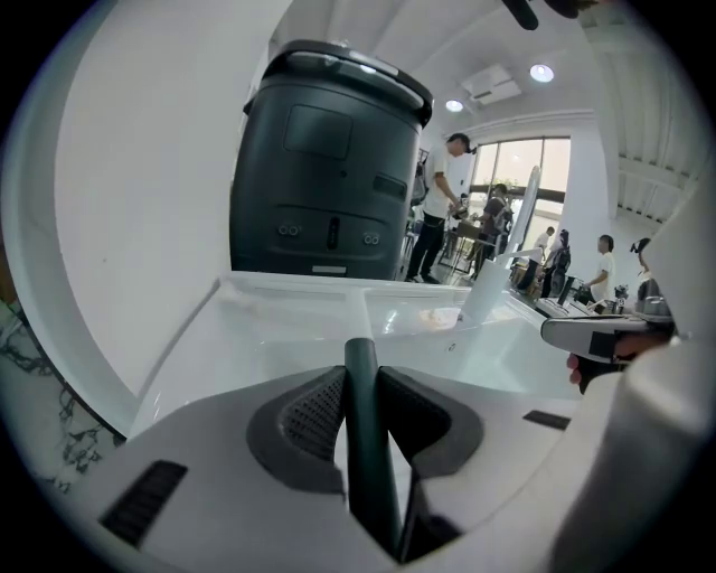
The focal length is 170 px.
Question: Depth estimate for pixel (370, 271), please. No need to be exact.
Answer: 21 in.

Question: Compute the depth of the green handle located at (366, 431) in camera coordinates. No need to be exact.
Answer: 3 in.

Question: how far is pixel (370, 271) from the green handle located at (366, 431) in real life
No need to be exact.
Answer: 19 in.

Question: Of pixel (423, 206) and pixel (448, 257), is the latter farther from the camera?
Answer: Yes.

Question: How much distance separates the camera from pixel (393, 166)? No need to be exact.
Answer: 16 in.

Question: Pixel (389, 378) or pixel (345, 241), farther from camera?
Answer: Pixel (345, 241).

